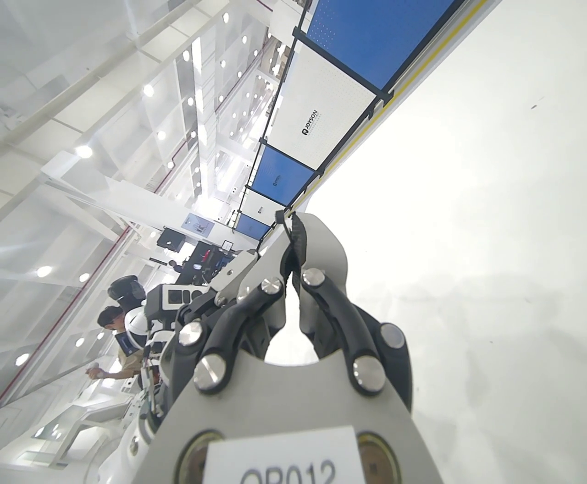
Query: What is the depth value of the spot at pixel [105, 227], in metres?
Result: approximately 5.763 m
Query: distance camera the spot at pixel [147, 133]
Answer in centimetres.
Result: approximately 583.1 cm
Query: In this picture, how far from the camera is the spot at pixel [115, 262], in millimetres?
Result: approximately 5897 mm
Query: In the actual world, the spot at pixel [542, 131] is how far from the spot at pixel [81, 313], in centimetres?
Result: approximately 856.0 cm
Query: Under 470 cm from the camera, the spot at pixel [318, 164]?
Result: yep
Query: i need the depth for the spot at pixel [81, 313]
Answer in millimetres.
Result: approximately 5609 mm
